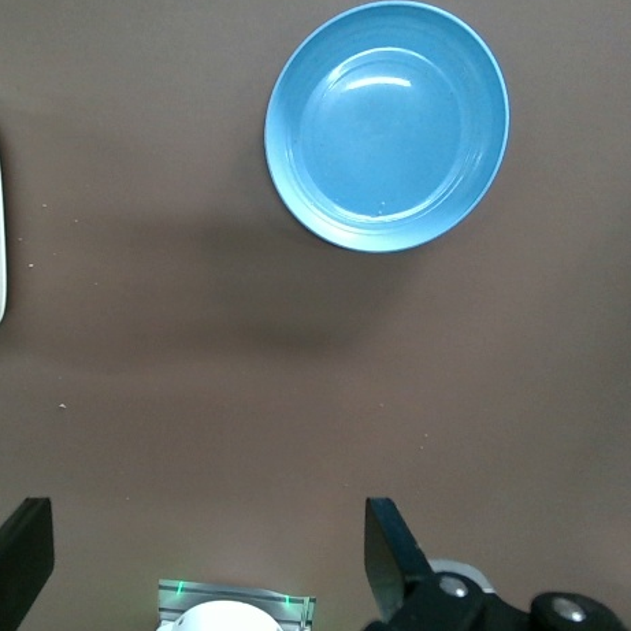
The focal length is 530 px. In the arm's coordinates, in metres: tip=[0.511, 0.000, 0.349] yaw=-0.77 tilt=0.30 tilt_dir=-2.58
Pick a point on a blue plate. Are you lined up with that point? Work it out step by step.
Blue plate: at (390, 111)
Where the gripper would land: (260, 232)
Offset right in the image: about 0.112 m
Offset up in the image: about 0.104 m
Image right, in the arm's axes = (cos(yaw), sin(yaw)) = (cos(-0.77), sin(-0.77)) = (0.718, -0.696)
Image up, in the arm's axes = (-sin(yaw), cos(yaw)) = (0.696, 0.718)
Move = offset right * image right + offset up * image up = 0.112 * (0.718, -0.696) + 0.104 * (0.696, 0.718) = (0.153, -0.003) m
Target = tip + move = (0.511, 0.000) + (0.153, -0.003) = (0.664, -0.003) m
Distance to move = sqrt(0.153^2 + (-0.003)^2) = 0.153 m
Lined up (within 0.02 m)? 0.153 >= 0.02, so no
